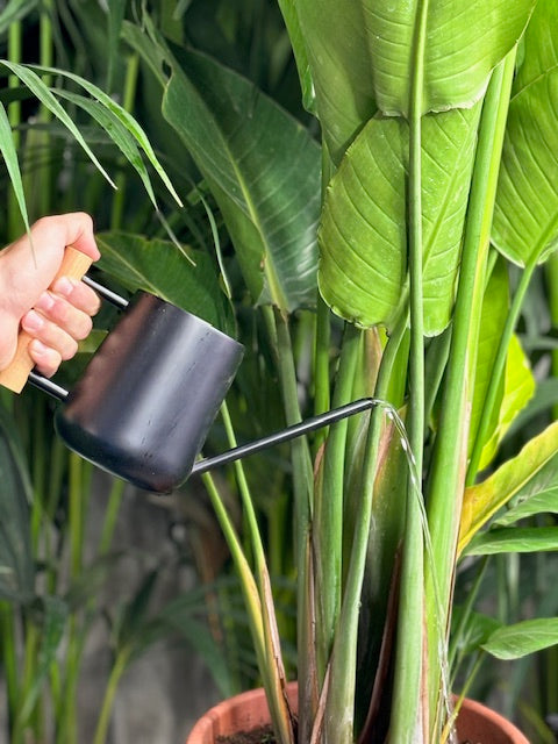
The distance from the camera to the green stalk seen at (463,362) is 116.1 centimeters.
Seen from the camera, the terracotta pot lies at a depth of 136.1 centimeters.
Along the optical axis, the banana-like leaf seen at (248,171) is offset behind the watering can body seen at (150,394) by 26.2 centimeters.
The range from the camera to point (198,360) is 99.7 centimeters.
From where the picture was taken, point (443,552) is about 119.4 centimeters away.
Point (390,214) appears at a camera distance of 107.7 centimeters.
